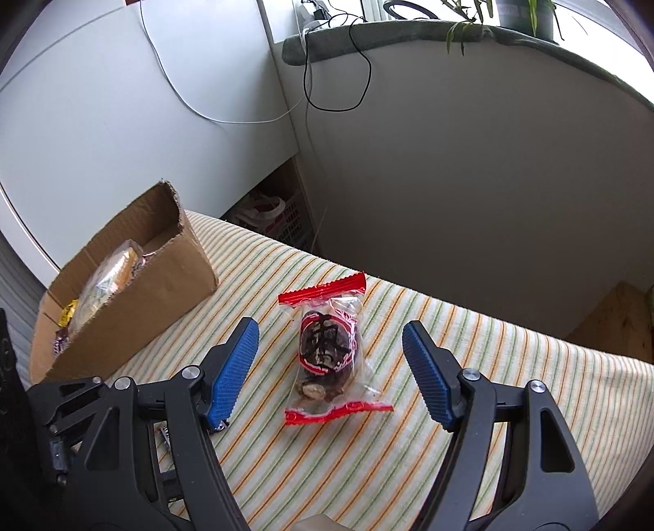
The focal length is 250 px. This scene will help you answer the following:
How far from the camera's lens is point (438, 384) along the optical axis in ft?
0.231

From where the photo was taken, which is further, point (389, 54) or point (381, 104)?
point (381, 104)

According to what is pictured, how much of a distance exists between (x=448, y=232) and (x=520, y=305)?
31.2 cm

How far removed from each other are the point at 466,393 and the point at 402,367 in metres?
0.072

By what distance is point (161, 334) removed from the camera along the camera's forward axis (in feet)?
0.580

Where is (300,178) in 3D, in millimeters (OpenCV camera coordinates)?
(-83, -235, 716)

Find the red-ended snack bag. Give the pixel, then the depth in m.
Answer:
[329, 351], 0.122 m

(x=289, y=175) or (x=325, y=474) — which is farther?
(x=289, y=175)

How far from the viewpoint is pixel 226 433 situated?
0.394 feet

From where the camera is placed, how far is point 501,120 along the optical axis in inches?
12.32

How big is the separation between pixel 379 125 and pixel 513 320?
2.132 ft

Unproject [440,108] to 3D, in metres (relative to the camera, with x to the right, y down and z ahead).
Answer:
(0.204, -0.272, 0.367)

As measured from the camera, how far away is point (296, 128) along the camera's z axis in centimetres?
59.1

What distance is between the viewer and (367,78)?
0.400 meters

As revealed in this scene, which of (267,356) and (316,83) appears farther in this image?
(316,83)

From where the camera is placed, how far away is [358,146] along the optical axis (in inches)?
20.84

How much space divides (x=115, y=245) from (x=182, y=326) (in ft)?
0.598

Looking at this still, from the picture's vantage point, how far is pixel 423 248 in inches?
24.90
